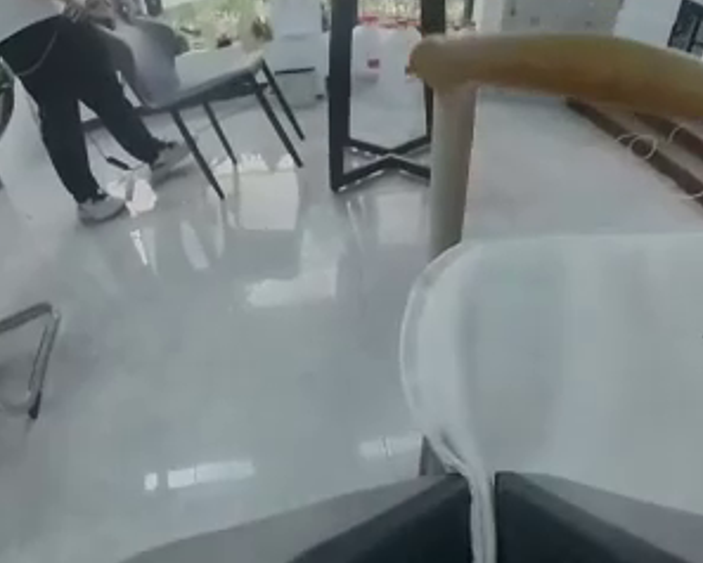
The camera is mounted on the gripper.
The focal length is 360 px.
Q1. Compute the depth of pixel 370,292 in camera coordinates. (Unit: feet)
A1. 4.1 ft

Q2. Please tell me the depth of pixel 263,221 as seen from the camera. (Unit: feet)
A2. 5.5 ft

Q3. camera to pixel 363,221 longer than camera to pixel 325,325? Answer yes or no.
A3. yes

Q4. Q: distance between pixel 363,221 and pixel 370,292? (Unit: feet)
A4. 1.4 ft

Q5. Is pixel 181,202 at a shallower depth than pixel 379,308? Answer yes or no.
A5. no

Q6. Checking: how far is pixel 472,10 from my camera right now? (Unit: feet)
A6. 9.7 ft

